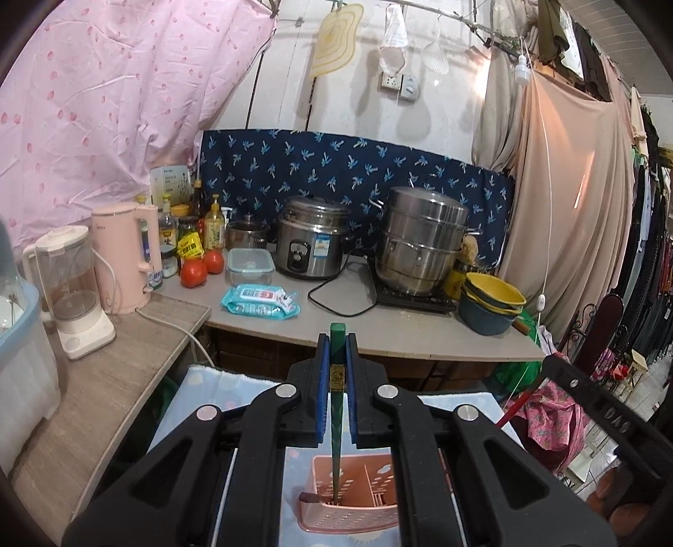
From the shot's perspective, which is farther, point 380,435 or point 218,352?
point 218,352

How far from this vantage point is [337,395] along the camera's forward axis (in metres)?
0.12

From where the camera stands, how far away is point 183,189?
0.92 meters

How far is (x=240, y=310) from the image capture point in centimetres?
61.4

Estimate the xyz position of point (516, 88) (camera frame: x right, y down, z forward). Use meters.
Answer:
(0.842, -0.863, 0.754)

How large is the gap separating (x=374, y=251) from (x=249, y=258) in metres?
0.58

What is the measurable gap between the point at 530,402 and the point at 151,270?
4.430ft

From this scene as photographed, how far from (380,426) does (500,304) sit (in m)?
0.76

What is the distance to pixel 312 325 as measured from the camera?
25.29 inches

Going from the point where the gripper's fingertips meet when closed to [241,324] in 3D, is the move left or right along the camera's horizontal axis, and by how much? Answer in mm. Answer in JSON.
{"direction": "left", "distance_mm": 230}

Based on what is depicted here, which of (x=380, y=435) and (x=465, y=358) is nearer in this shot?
(x=380, y=435)

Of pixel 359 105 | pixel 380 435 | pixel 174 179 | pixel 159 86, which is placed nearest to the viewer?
pixel 380 435

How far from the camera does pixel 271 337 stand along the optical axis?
1.903 ft

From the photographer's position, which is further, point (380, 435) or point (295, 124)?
point (295, 124)

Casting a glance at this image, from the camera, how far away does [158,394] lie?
36.7 cm

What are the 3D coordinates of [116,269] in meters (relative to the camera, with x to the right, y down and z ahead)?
(-0.484, -0.006, 0.413)

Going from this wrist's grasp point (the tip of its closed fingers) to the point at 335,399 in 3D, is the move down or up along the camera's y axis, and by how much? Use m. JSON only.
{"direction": "down", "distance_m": 0.027}

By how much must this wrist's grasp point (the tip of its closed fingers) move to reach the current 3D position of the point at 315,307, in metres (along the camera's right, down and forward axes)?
(-0.060, 0.063, 0.595)

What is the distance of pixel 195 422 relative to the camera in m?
0.06

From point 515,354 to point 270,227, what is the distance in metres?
1.06

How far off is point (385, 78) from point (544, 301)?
3.647ft

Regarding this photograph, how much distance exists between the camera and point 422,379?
32.18 inches

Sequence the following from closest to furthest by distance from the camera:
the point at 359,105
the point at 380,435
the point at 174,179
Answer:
the point at 380,435
the point at 174,179
the point at 359,105

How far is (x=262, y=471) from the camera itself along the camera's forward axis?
0.144ft

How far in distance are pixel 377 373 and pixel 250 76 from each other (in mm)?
1338

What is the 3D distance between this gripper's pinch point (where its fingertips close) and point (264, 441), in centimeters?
7.9

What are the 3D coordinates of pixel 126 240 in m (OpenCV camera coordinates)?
(-0.457, -0.070, 0.420)
